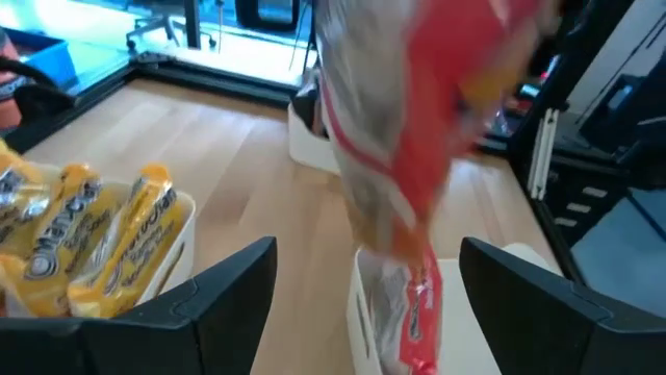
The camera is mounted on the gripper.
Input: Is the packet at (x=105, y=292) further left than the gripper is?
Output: yep
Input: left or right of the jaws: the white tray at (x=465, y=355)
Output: right
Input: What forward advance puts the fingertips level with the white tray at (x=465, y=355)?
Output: 16.2 cm
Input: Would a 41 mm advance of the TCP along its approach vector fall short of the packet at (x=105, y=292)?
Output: yep
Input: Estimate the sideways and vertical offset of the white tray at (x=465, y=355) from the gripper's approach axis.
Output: right by 11.8 cm, down by 21.2 cm
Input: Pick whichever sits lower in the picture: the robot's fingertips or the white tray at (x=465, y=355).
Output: the white tray at (x=465, y=355)
